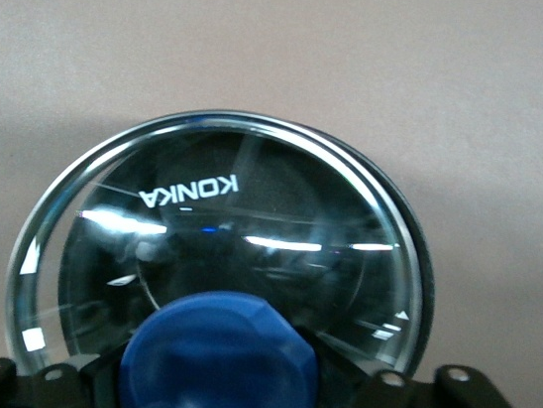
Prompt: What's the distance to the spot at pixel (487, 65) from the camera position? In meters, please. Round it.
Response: 0.24 meters.

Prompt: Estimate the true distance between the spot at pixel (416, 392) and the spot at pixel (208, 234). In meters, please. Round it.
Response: Estimated: 0.11 meters.

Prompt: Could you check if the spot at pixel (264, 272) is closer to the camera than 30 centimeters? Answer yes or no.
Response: Yes

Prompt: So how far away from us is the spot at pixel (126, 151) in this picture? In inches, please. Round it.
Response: 6 inches.

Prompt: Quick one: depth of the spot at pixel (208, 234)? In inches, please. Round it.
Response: I'd say 7 inches.

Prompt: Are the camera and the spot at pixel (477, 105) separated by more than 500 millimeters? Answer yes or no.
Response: No

